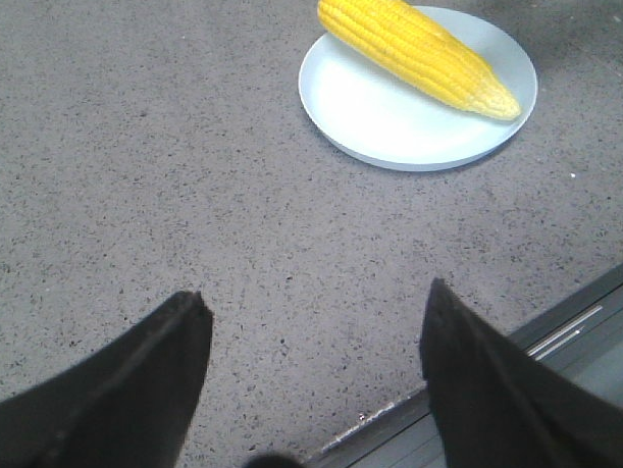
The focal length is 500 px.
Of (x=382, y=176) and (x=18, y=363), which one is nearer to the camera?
(x=18, y=363)

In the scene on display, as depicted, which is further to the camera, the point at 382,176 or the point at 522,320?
the point at 382,176

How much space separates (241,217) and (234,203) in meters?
0.01

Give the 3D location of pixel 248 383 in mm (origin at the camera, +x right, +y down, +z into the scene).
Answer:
(-36, 85, 288)

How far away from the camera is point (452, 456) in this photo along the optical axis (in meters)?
0.10

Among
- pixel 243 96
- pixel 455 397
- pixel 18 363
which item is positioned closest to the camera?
pixel 455 397

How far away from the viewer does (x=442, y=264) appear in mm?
319

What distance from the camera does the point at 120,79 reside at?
44.2 centimetres

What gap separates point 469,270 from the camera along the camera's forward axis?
1.035ft

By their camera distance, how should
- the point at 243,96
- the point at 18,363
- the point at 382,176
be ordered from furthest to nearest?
the point at 243,96 → the point at 382,176 → the point at 18,363

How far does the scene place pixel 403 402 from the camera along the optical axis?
0.909 feet

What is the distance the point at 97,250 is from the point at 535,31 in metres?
0.40

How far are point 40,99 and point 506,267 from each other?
1.319ft

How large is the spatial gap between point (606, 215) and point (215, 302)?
260mm

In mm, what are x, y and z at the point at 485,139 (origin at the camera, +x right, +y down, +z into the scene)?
(128, -70, 365)

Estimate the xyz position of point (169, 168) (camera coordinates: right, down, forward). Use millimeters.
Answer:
(-108, -50, 380)

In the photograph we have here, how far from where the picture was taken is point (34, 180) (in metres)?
0.38

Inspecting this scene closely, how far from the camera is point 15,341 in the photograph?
314 mm

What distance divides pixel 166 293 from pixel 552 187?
0.27 meters

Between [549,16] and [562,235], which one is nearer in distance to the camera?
[562,235]

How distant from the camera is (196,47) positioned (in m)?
0.46

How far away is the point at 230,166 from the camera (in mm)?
377

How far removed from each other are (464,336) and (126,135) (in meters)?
0.37
